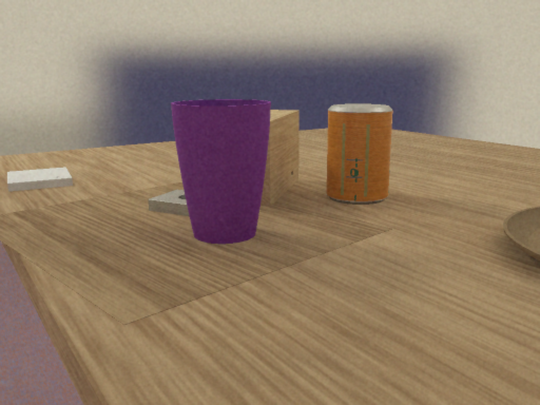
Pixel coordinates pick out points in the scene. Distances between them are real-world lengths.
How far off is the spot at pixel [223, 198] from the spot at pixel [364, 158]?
20.5 cm.
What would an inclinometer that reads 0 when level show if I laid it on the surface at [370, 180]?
90 deg.
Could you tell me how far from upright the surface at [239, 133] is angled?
5 deg.
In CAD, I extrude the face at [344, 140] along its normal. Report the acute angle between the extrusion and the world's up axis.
90 deg.
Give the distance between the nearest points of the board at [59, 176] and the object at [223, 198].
27.9 cm.
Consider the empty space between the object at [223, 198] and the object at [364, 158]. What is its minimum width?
12.5 cm.
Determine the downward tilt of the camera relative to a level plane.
14 deg.
